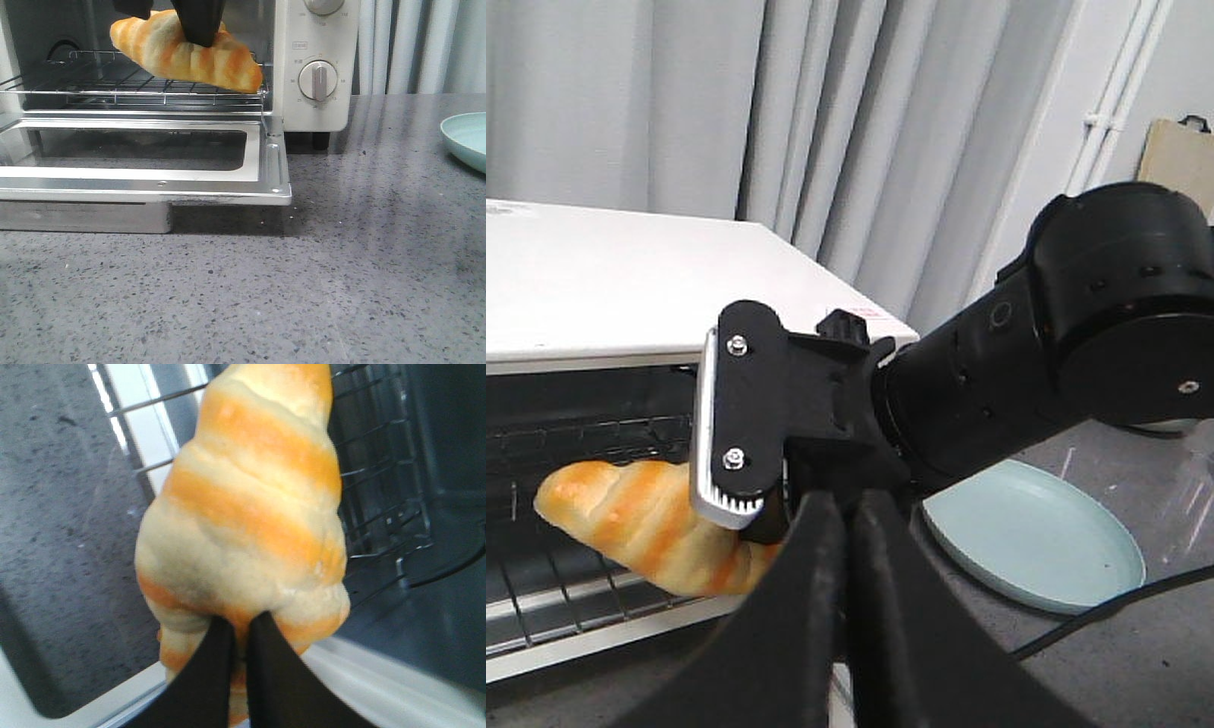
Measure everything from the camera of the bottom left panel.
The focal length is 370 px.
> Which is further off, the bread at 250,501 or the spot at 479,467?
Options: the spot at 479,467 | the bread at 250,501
the spot at 479,467
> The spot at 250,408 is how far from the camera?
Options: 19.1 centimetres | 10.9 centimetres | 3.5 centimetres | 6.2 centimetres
10.9 centimetres
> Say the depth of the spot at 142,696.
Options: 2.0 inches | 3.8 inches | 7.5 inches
7.5 inches
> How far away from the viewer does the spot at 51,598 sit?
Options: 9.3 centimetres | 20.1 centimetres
20.1 centimetres
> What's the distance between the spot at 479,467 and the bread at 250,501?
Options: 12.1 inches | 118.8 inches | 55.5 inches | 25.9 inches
12.1 inches
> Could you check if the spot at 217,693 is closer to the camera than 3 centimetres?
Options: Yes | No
No
